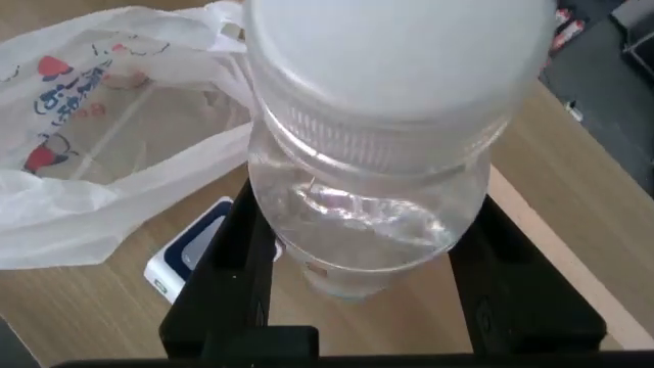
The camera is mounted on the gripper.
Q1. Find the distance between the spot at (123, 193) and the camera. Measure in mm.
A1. 273

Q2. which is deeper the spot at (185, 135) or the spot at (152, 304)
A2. spot at (185, 135)

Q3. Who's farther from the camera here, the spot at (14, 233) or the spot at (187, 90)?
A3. spot at (187, 90)

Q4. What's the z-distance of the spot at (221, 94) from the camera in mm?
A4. 491

